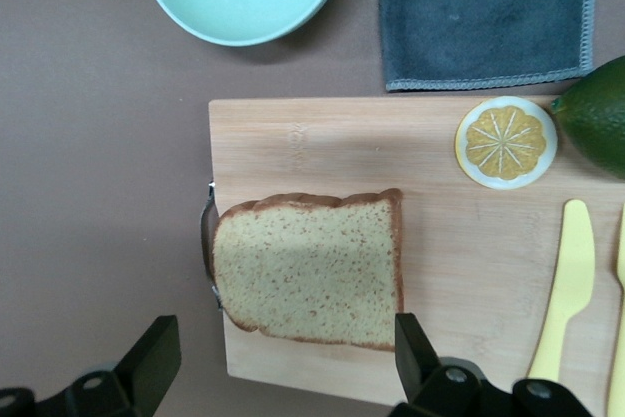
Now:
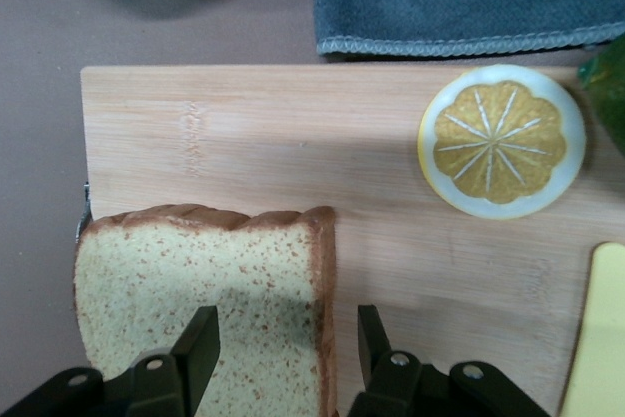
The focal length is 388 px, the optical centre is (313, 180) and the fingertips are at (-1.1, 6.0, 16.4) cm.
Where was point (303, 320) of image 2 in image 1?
[386, 262]
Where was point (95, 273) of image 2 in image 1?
[230, 245]
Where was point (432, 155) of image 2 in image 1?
[465, 152]
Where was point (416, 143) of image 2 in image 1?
[454, 145]
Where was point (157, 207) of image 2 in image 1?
[273, 196]
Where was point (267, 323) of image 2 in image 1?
[361, 267]
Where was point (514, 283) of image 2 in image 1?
[517, 229]
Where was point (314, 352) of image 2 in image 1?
[393, 282]
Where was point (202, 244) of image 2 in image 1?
[314, 218]
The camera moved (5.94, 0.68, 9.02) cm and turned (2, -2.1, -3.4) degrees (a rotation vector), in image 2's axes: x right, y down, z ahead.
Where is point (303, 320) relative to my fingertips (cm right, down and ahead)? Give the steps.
Match in image 1: (386, 262)
Lens distortion: small
Without the rotation = (386, 262) rotated by (-2, 2.1, 3.4) degrees = (396, 282)
Disparity in x = 396 - 303 = 93 px
Pixels from centre = 396 - 313 = 83 px
Depth = (focal length * move right - pixels from centre * move ahead) / disparity = (388 * 5.94 - 83 * 9.02) / 93 = (2304.72 - 748.66) / 93 = 1556.06 / 93 = 16.7 cm
Right of the camera = (x - centre x) * depth / focal length = (303 - 313) * 16.7 / 388 = -0.4 cm
Down from the camera = (y - centre y) * depth / focal length = (320 - 180) * 16.7 / 388 = 6.0 cm
From the fingertips = (right, down, depth) - fingertips = (-0.4, 6.0, 16.7) - (-1.1, 6.0, 16.4) = (0.7, 0.0, 0.3) cm
Between the fingers? yes
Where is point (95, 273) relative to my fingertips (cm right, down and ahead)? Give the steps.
Match in image 1: (230, 245)
Lens distortion: small
Without the rotation = (230, 245) rotated by (-2, 2.1, 3.4) degrees = (240, 254)
Disparity in x = 240 - 95 = 145 px
Pixels from centre = 240 - 313 = -73 px
Depth = (focal length * move right - pixels from centre * move ahead) / disparity = (388 * 5.94 - (-73) * 9.02) / 145 = (2304.72 - (-658.46)) / 145 = 2963.18 / 145 = 20.4 cm
Right of the camera = (x - centre x) * depth / focal length = (95 - 313) * 20.4 / 388 = -11.5 cm
Down from the camera = (y - centre y) * depth / focal length = (273 - 180) * 20.4 / 388 = 4.9 cm
From the fingertips = (right, down, depth) - fingertips = (-11.5, 4.9, 20.4) - (-1.1, 6.0, 16.4) = (-10.4, -1.1, 4.0) cm
Between the fingers? no
